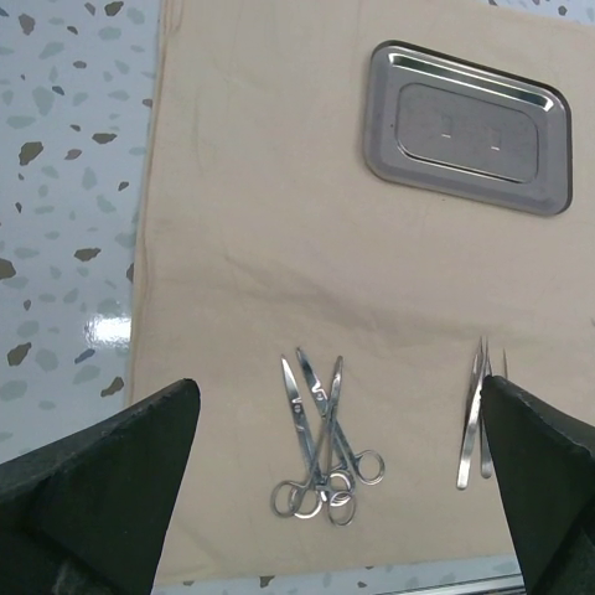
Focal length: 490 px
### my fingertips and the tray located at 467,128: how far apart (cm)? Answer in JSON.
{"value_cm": 45.0}

